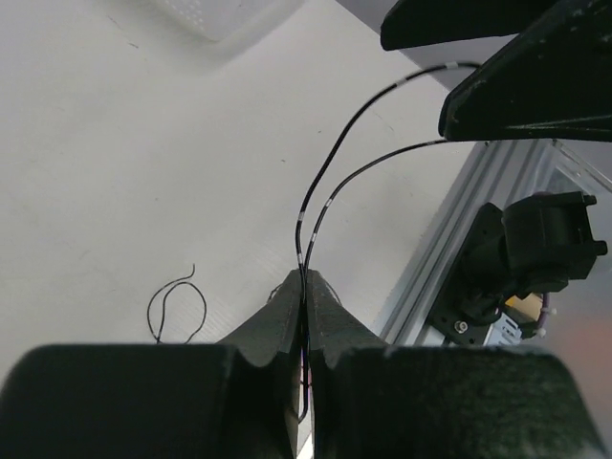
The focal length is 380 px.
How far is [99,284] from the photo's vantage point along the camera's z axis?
0.339 metres

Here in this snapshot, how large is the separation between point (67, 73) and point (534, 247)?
19.81 inches

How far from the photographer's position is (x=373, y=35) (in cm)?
55.2

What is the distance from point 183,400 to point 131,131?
1.379 ft

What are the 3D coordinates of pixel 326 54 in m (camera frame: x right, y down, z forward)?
(0.047, -0.256, 0.510)

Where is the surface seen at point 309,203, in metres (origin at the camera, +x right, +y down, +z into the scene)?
(0.018, -0.040, 0.423)

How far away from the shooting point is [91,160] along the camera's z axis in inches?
14.74

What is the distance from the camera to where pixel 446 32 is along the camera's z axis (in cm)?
13.2

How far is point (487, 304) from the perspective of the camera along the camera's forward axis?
41.1 centimetres

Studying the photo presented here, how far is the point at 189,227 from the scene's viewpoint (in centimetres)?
37.8

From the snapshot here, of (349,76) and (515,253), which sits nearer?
(515,253)

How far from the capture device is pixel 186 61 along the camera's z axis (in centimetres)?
44.4

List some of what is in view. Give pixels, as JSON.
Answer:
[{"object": "thin dark cables", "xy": [298, 230]}, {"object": "short stray cable", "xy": [177, 306]}]

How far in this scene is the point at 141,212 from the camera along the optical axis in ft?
1.213

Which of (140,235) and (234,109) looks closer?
(140,235)

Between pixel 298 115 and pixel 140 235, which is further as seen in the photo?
pixel 298 115

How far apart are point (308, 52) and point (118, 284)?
1.261ft

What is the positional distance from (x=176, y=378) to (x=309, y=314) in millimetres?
68
